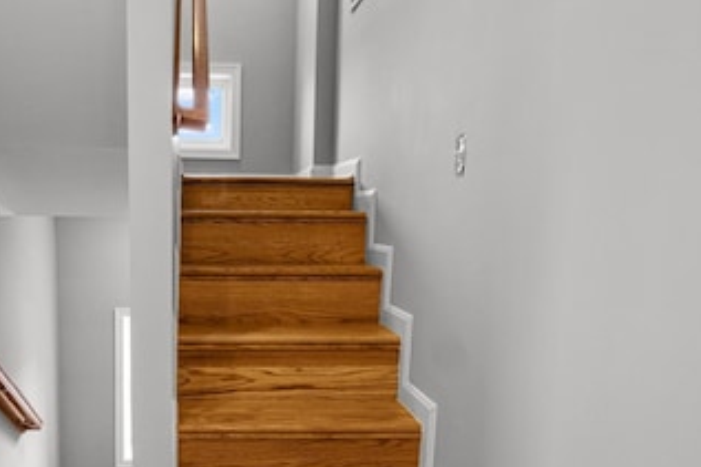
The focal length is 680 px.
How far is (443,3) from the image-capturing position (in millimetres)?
2348

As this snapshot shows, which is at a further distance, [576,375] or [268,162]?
[268,162]

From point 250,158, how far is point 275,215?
2.17 meters

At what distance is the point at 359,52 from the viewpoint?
364cm

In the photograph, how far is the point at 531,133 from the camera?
162cm

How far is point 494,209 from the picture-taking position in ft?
5.92

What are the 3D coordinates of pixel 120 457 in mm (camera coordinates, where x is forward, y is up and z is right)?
(5426, -1907, -1963)

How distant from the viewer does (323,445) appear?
6.93ft

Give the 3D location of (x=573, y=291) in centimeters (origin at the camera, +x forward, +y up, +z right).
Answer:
(139, -12, 42)

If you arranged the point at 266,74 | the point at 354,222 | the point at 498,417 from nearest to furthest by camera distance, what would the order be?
the point at 498,417, the point at 354,222, the point at 266,74

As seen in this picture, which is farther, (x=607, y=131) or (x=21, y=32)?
(x=21, y=32)

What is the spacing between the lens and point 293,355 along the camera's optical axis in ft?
7.89

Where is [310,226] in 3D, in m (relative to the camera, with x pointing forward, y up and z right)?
(3.01, 0.02, -0.18)

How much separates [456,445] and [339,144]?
245 centimetres

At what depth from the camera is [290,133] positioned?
16.5 feet

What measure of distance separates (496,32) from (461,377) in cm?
89

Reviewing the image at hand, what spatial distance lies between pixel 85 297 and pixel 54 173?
2.38 meters

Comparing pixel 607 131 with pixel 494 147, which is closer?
pixel 607 131

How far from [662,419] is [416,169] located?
60.2 inches

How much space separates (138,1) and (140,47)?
0.13 meters

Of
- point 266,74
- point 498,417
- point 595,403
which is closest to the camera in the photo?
point 595,403

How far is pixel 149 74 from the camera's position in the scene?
201cm

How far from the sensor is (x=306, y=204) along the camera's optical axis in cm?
339
